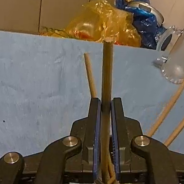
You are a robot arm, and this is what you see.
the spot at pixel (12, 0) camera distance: 1226 mm.
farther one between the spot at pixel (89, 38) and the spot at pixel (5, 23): The spot at pixel (5, 23).
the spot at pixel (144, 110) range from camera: 412 mm.
